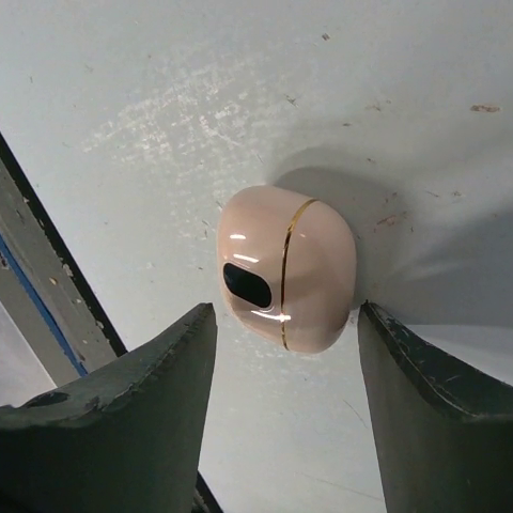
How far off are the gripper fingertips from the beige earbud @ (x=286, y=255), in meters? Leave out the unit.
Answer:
0.029
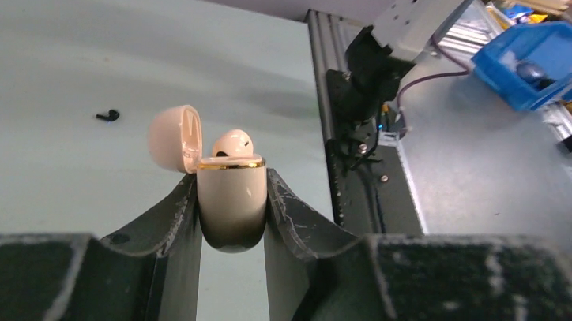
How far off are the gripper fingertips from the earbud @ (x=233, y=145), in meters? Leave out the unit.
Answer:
0.032
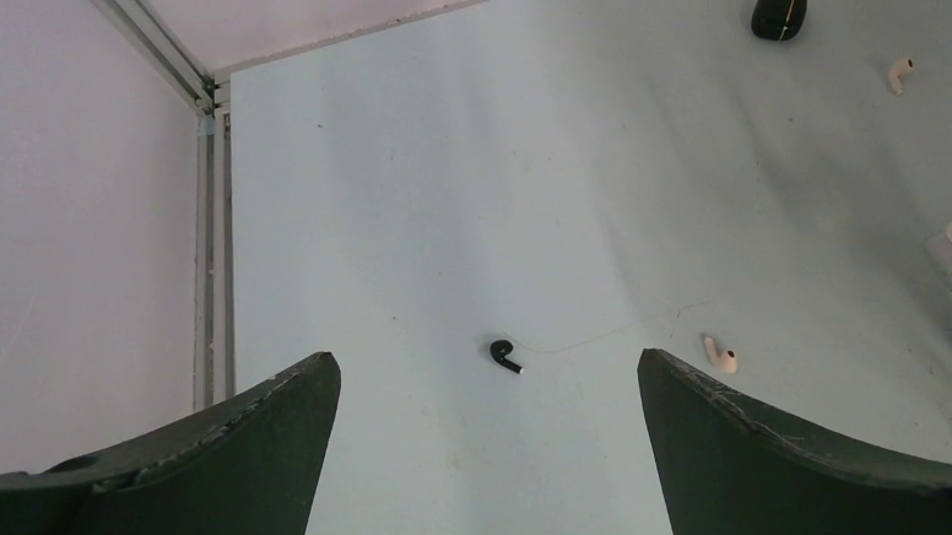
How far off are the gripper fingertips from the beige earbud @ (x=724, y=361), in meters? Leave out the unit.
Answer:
0.299
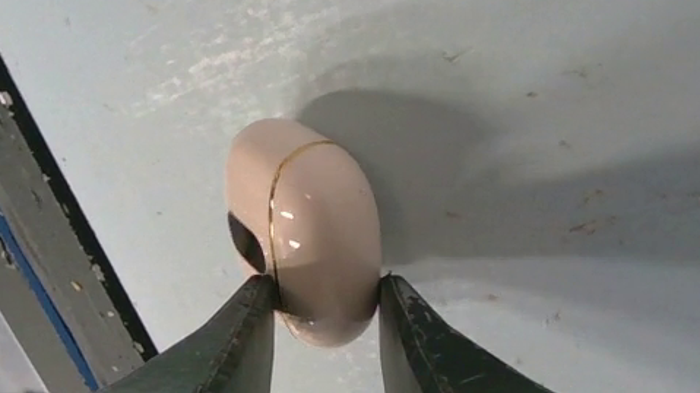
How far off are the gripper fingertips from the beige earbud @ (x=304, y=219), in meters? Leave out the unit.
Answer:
0.028
